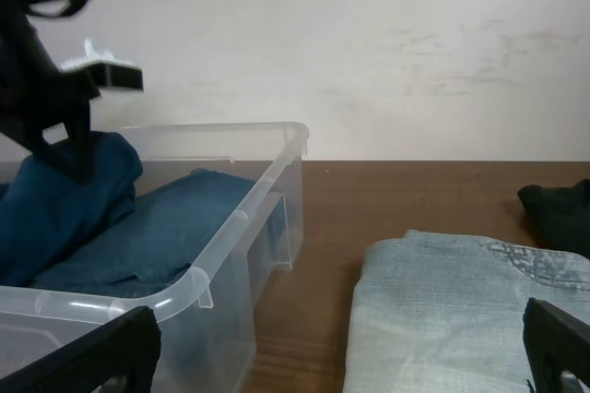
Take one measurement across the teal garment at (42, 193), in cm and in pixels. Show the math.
Physical span ≈ 9.2 cm
Edges: (21, 164), (79, 246)
Span in the image = √((79 - 21)² + (246 - 164)²) = 100 px
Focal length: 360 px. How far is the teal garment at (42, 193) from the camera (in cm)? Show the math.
Depth = focal length × physical span / span in the image = 360 × 9.2 / 100 = 33.1 cm
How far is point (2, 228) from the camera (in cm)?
31.0
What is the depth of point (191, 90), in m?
0.625
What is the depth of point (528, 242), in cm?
40.2
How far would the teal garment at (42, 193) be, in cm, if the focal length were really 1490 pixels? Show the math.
Depth = focal length × physical span / span in the image = 1490 × 9.2 / 100 = 137.1 cm
